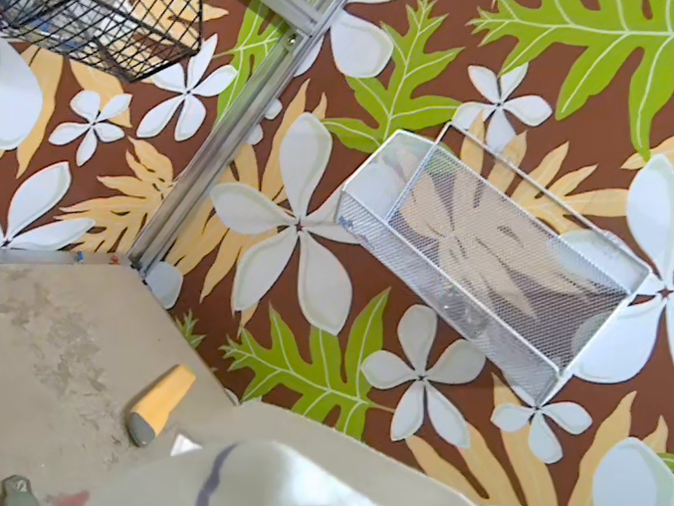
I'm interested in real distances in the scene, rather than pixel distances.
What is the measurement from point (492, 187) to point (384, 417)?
28.4cm

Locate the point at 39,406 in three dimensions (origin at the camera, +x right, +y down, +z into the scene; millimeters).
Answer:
(-263, 125, 586)

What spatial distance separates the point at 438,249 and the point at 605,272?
0.18 m

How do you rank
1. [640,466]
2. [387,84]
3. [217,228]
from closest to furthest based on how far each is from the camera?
[640,466] → [387,84] → [217,228]

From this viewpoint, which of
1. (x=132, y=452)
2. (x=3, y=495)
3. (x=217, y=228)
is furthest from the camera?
(x=217, y=228)

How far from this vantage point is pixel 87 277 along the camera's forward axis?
790 millimetres

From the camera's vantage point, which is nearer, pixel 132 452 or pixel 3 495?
pixel 3 495

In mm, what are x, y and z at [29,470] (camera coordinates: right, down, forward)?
(-245, 160, 532)

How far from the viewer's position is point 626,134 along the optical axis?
70.7 cm

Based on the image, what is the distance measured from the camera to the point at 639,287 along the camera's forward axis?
2.277ft

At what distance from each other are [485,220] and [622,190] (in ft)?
0.47

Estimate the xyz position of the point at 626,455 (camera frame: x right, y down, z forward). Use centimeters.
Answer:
(28.7, 18.6, 70.2)

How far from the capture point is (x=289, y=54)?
855mm

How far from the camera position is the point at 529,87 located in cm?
74.9

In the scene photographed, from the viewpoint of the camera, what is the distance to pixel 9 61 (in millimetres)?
585

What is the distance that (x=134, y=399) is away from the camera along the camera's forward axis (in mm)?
689

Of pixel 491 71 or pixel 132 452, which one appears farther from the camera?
pixel 491 71

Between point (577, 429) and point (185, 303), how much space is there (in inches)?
20.70

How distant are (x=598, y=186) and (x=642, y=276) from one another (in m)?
0.10

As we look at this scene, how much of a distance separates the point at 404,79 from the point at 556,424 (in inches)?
15.89

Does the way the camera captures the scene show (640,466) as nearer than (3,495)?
No

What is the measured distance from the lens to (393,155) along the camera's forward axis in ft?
2.60

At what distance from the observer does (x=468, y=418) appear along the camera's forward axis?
772 mm
